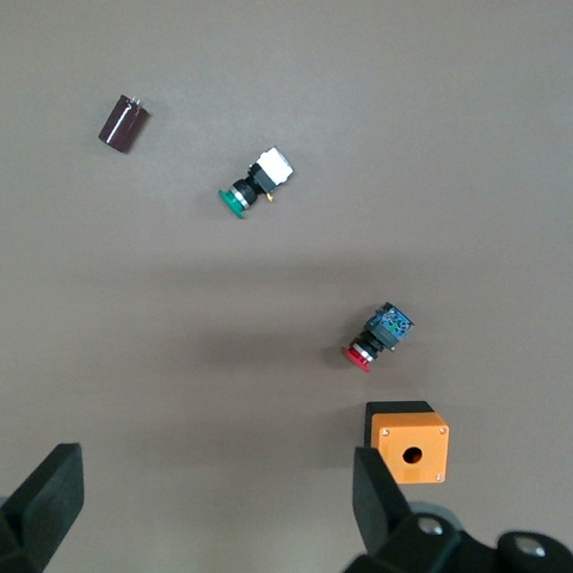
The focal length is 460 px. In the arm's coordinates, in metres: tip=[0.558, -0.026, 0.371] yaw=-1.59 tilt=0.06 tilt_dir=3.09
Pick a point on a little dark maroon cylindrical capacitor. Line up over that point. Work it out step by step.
Little dark maroon cylindrical capacitor: at (125, 119)
Where the gripper would land: (240, 281)
Error right in the image ≈ -0.113 m
Error up in the image ≈ 0.174 m
Image right, in the arm's axes = (cos(yaw), sin(yaw)) = (cos(-1.59), sin(-1.59)) = (-0.019, -1.000)
Image up, in the arm's axes = (-sin(yaw), cos(yaw)) = (1.000, -0.019)
Move = error right × image right + error up × image up = -0.113 × (-0.019, -1.000) + 0.174 × (1.000, -0.019) = (0.176, 0.110) m
New position = tip + move = (0.558, -0.026) + (0.176, 0.110) = (0.734, 0.084) m
Distance to move = √(0.176² + 0.110²) = 0.208 m
Lined up to begin with (within 0.02 m)? 0.208 ≥ 0.02, so no
